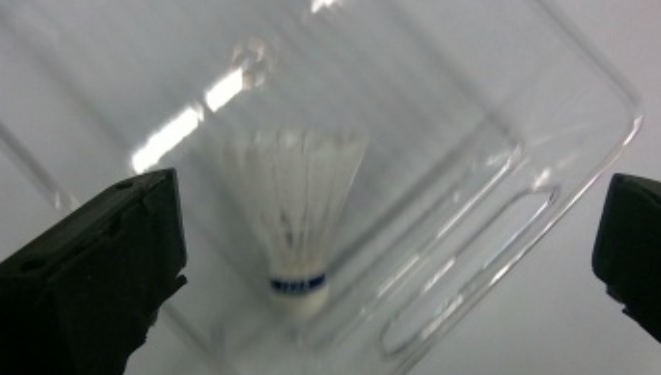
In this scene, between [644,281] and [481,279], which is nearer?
[644,281]

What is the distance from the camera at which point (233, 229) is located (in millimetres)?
199

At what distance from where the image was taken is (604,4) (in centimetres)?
21.1

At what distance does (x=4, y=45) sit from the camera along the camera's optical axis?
0.649 ft

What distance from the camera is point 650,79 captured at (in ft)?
0.692

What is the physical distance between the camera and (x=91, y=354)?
6.6 centimetres

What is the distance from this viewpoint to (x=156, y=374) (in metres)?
0.195

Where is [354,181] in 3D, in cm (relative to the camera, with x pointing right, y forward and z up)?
(1.2, 20.2, 0.3)

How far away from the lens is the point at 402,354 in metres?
0.199

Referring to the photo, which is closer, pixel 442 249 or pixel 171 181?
pixel 171 181

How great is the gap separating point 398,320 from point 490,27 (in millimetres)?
154

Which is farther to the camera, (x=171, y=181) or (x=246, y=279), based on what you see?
(x=246, y=279)

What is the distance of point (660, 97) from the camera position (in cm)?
21.1

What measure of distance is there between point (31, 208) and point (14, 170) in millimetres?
20

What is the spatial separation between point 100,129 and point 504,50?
202mm

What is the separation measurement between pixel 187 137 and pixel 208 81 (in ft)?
0.094

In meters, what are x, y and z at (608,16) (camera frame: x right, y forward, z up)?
(0.148, 0.211, 0.091)

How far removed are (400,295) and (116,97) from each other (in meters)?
0.165

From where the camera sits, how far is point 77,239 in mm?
67

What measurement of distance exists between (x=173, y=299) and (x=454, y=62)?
177 millimetres

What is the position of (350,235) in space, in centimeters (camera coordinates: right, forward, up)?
(1.0, 20.1, -2.3)
